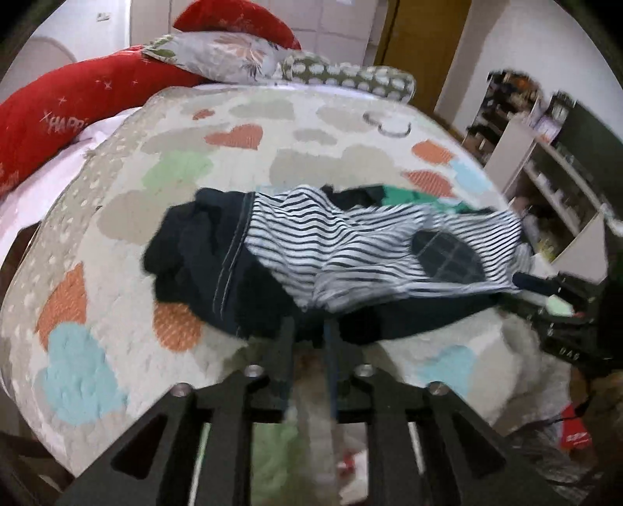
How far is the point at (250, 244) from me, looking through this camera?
around 158 millimetres
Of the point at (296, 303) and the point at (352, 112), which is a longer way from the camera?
the point at (352, 112)
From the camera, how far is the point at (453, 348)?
around 164 millimetres
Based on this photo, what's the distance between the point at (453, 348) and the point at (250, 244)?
around 180 millimetres
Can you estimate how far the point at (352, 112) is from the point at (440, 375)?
around 484 millimetres
